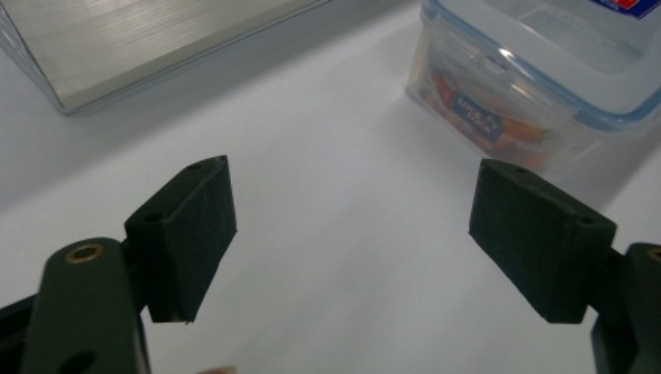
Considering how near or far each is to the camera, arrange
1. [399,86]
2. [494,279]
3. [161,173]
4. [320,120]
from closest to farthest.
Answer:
[494,279]
[161,173]
[320,120]
[399,86]

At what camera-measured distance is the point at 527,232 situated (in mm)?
86

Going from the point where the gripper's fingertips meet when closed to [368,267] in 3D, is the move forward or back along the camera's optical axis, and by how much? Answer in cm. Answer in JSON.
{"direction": "forward", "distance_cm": 6.5}

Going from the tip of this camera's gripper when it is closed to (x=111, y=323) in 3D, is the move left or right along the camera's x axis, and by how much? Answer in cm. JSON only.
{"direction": "left", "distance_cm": 3.9}

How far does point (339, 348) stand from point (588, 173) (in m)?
0.19

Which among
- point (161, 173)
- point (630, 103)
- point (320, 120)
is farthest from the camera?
point (320, 120)

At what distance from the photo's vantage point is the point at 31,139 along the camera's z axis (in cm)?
20.2

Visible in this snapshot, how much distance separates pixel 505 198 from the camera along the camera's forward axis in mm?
93

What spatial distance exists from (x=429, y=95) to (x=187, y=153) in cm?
15.9

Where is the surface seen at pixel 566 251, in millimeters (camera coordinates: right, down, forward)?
(53, 14, 75)

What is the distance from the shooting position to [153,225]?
6.9 centimetres

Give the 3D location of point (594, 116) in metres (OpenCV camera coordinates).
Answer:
(0.111, -0.030, 0.141)

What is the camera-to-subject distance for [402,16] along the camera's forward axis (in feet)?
0.95

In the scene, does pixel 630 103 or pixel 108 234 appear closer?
pixel 630 103

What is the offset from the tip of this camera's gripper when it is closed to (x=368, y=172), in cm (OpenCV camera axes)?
(1.8, -0.4, 9.6)

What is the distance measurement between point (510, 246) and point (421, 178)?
0.11 meters

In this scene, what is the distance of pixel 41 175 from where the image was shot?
0.623 feet

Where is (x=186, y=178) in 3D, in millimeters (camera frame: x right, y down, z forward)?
(-38, -2, 89)

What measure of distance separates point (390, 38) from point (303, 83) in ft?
0.29

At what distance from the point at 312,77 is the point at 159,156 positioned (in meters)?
0.12

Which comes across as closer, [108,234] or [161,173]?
[108,234]

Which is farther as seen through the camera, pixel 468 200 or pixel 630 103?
pixel 468 200

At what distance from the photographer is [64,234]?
0.566 feet

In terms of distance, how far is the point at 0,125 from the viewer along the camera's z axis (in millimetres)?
206

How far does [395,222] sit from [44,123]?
0.731 feet

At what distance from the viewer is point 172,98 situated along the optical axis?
0.23 metres

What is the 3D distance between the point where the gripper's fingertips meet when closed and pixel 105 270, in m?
0.07
